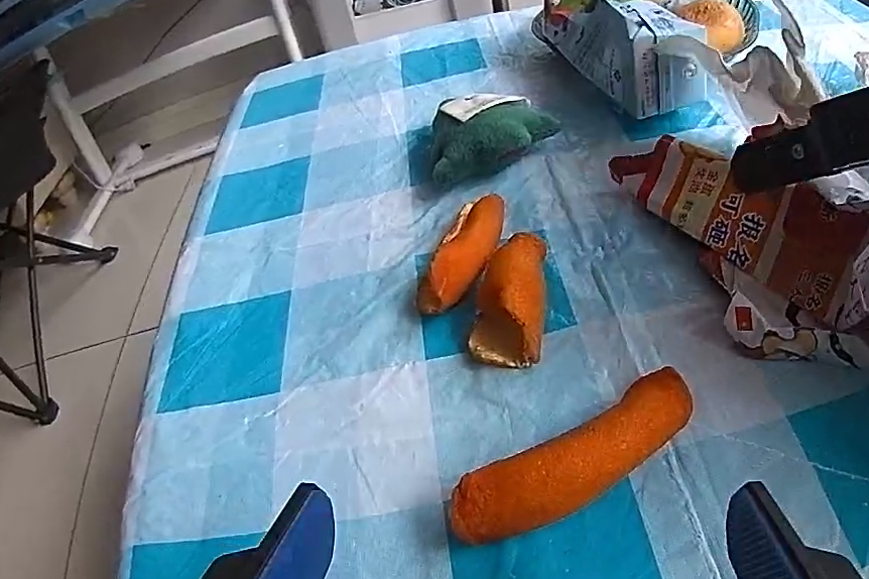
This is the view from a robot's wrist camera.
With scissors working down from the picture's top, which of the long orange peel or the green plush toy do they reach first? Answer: the green plush toy
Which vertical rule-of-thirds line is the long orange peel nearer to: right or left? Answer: right
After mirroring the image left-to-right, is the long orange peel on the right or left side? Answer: left
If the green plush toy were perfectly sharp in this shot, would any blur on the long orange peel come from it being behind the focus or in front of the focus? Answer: in front of the focus
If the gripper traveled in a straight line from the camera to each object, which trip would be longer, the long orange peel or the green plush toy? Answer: the green plush toy
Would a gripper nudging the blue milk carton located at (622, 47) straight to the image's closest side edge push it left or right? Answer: right
